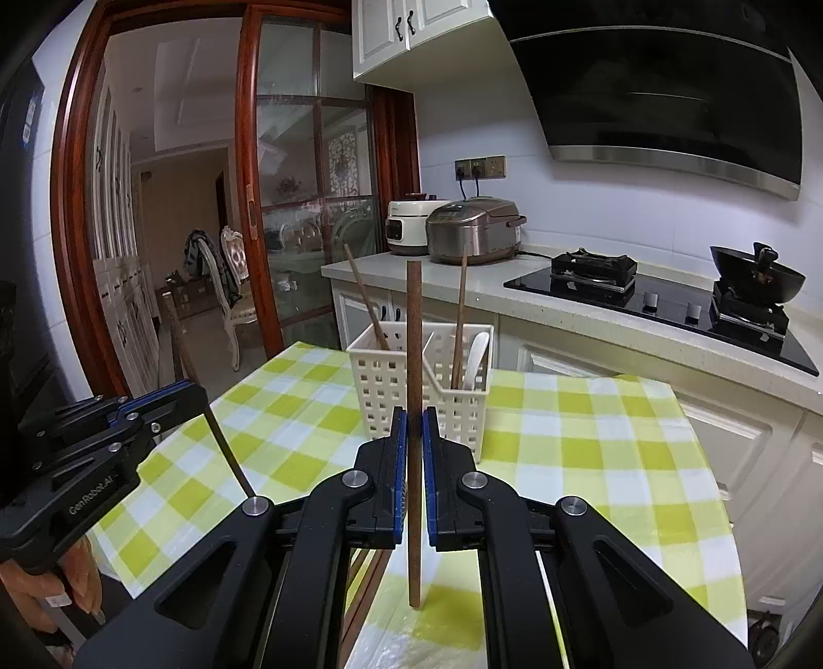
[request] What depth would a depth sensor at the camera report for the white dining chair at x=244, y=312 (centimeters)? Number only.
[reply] 206.9
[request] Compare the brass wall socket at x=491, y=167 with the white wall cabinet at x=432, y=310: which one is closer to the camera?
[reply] white wall cabinet
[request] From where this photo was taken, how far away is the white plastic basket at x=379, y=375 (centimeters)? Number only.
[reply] 33.0
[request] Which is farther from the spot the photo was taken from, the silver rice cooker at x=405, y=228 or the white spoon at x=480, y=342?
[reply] silver rice cooker
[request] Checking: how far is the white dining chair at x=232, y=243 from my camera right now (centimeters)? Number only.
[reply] 277.0
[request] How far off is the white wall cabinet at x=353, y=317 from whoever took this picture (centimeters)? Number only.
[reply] 118.5
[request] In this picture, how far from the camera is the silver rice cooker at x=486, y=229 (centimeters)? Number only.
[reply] 92.5
